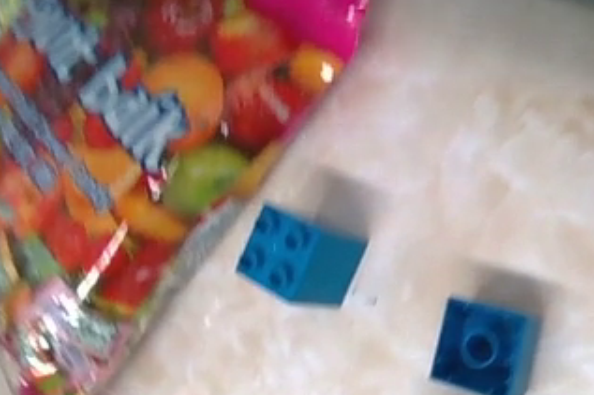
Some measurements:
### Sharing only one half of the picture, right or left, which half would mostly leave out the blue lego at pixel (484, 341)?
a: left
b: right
a

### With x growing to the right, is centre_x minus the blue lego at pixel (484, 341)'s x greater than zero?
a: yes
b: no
b

